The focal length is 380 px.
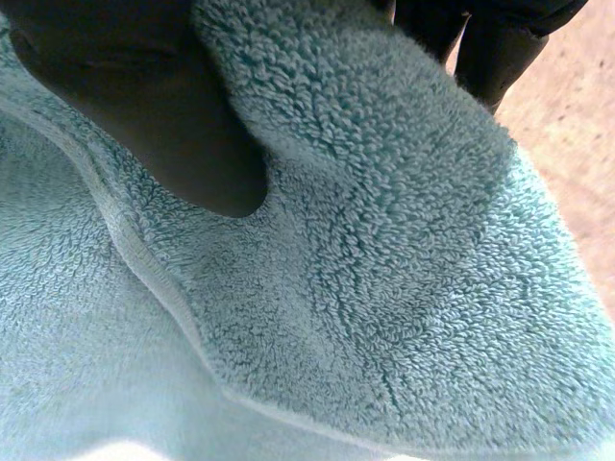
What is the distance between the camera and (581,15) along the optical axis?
1.597 ft

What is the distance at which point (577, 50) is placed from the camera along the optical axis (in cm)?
49.4

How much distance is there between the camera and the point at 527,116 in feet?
1.733

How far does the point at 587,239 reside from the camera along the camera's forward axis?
529 millimetres

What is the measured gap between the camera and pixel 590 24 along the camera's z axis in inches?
19.09

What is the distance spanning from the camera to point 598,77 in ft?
1.612
